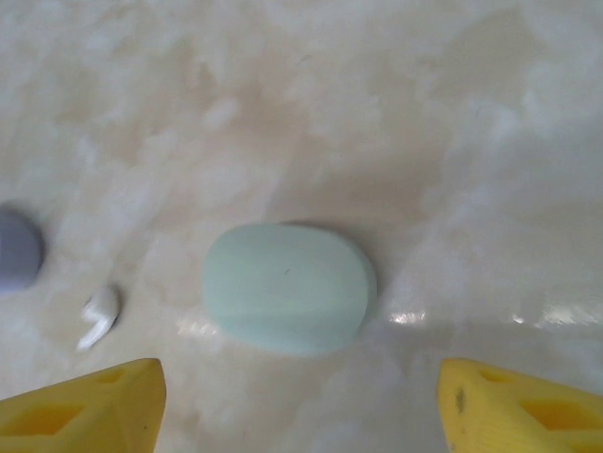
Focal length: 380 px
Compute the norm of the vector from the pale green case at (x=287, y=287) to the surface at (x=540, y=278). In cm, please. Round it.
8 cm.

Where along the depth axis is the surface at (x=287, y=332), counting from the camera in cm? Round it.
12 cm.

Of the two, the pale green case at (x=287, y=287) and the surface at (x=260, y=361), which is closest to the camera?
The pale green case at (x=287, y=287).

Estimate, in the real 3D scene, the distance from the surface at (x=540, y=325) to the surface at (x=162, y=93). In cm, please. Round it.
18 cm.

